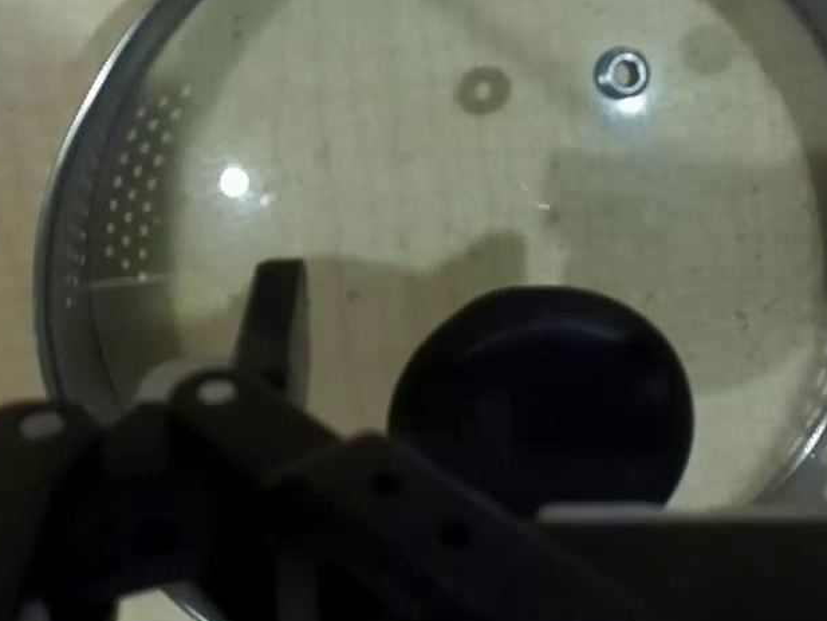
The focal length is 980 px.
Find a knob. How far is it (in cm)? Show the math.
Position in the image: (543, 389)
Edge pixels: (437, 329), (682, 476)
Apparent size = √((682 − 437)² + (476 − 329)²) = 286 px
Actual size ≈ 5.0 cm
Distance from the camera = focal length × actual size ÷ apparent size = 980 × 5.0 ÷ 286 = 17.1 cm
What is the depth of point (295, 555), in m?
0.094
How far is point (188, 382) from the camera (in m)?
0.114
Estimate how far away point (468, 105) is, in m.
0.237
